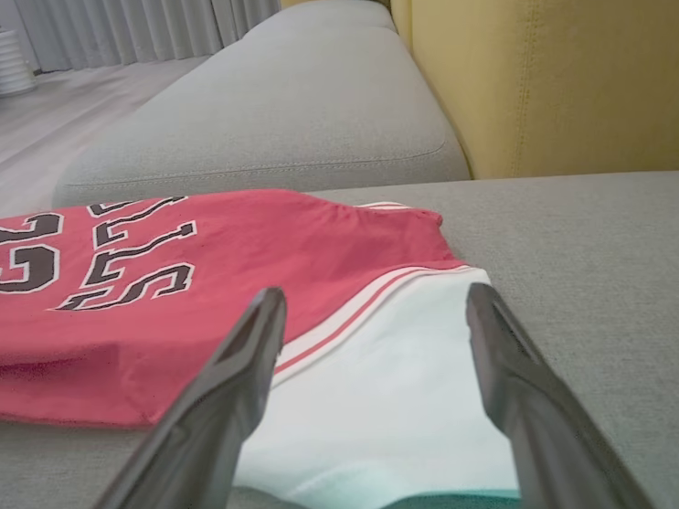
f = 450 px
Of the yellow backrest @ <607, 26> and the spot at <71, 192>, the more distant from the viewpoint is the spot at <71, 192>.
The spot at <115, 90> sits 2.765 meters from the camera.
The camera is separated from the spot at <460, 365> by 0.181 meters.
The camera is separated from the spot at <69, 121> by 2.245 meters.
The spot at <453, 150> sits 0.583 meters from the camera.
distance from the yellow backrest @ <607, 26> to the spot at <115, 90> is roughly 2.941 meters
